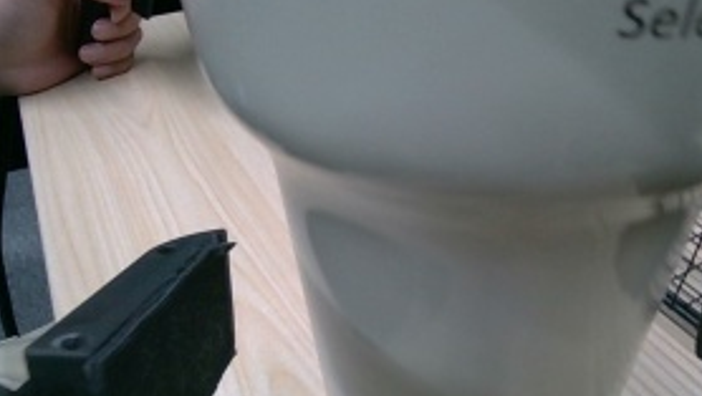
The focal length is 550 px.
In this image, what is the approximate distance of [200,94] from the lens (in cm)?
41.0

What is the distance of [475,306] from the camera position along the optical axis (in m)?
0.080

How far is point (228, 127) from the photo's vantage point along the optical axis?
36.9cm

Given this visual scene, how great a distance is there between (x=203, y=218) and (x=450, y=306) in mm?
230

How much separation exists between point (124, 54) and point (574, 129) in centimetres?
43.9

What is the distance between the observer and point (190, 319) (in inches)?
3.22

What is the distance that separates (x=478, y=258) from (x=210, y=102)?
354 millimetres

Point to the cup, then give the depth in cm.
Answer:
[483,225], 6.9 cm

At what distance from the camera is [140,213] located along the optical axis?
0.300m

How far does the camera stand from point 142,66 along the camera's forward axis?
0.454m

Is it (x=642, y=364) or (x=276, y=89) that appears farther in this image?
(x=642, y=364)

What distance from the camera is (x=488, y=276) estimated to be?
0.076m

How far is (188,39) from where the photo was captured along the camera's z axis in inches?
19.66

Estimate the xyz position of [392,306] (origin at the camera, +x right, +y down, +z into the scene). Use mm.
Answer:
(7, 17, 86)

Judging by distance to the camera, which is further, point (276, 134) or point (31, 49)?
point (31, 49)

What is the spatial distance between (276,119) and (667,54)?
0.138 ft

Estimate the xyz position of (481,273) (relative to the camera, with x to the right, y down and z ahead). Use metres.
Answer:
(0.018, 0.011, 0.075)

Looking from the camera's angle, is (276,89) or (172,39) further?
(172,39)
